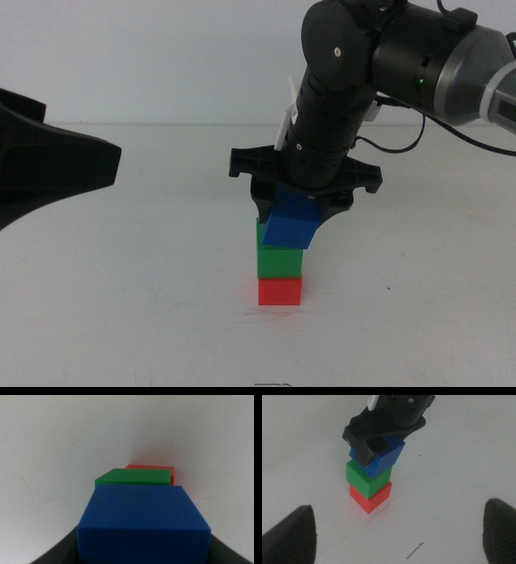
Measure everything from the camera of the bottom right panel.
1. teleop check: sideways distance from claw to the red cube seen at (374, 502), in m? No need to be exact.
Left: 0.03 meters.
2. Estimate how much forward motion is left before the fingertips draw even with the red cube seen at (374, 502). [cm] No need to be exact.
Approximately 31 centimeters.
